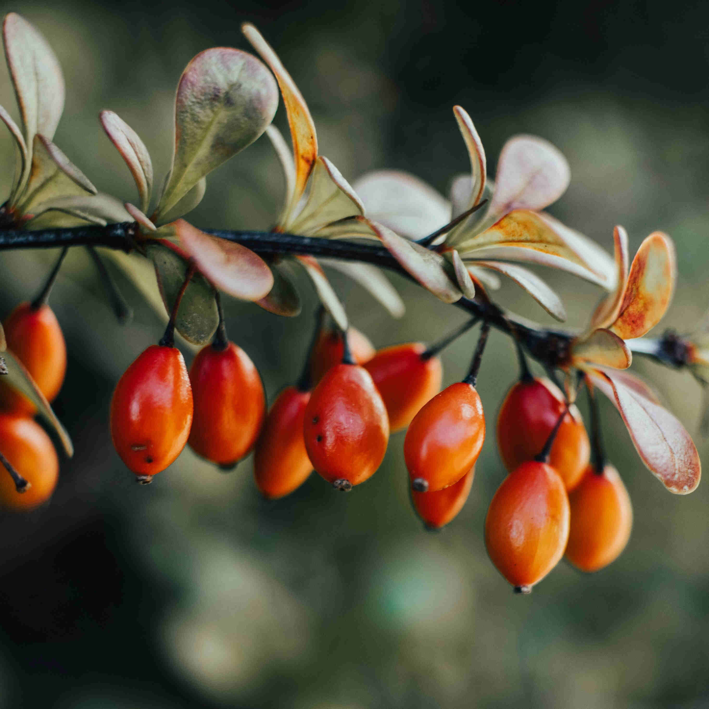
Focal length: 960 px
Along the camera's viewing axis, the green leaf located at (216, 116) is 2.6 inches out.
Measured from the camera, the thin stem located at (307, 365) is 3.3 inches away.
The picture puts the spot at (419, 451) at a depth of 2.7 inches.
